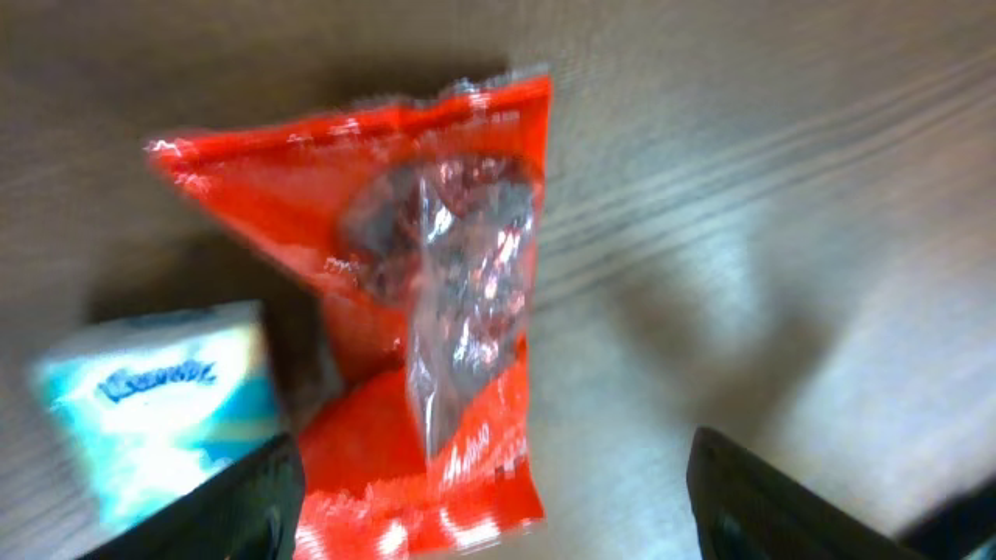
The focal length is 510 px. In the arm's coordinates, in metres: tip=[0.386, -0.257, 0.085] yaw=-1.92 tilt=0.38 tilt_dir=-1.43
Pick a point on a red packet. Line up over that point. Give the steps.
Red packet: at (382, 195)
Where the gripper would land: (433, 349)
Error right in the image ≈ -0.011 m
Error up in the image ≈ 0.043 m
Image right, in the arm's axes = (cos(yaw), sin(yaw)) = (cos(-1.92), sin(-1.92)) = (-0.342, -0.940)
Image up, in the arm's axes = (-sin(yaw), cos(yaw)) = (0.940, -0.342)
Move = error right × image right + error up × image up = -0.011 × (-0.342, -0.940) + 0.043 × (0.940, -0.342) = (0.044, -0.004) m
Goal = tip + move = (0.386, -0.257) + (0.044, -0.004) = (0.430, -0.261) m
Distance to move = √(0.044² + (-0.004)²) = 0.044 m
Already lined up (within 0.02 m)? 0.044 ≥ 0.02, so no
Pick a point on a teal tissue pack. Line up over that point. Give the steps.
Teal tissue pack: at (153, 383)
Where the gripper would land: (433, 349)
Error right in the image ≈ -0.073 m
Error up in the image ≈ -0.004 m
Image right, in the arm's axes = (cos(yaw), sin(yaw)) = (cos(-1.92), sin(-1.92)) = (-0.342, -0.940)
Image up, in the arm's axes = (-sin(yaw), cos(yaw)) = (0.940, -0.342)
Move = error right × image right + error up × image up = -0.073 × (-0.342, -0.940) + (-0.004) × (0.940, -0.342) = (0.021, 0.070) m
Goal = tip + move = (0.386, -0.257) + (0.021, 0.070) = (0.407, -0.187) m
Distance to move = √(0.021² + 0.070²) = 0.073 m
Already lined up (within 0.02 m)? 0.073 ≥ 0.02, so no
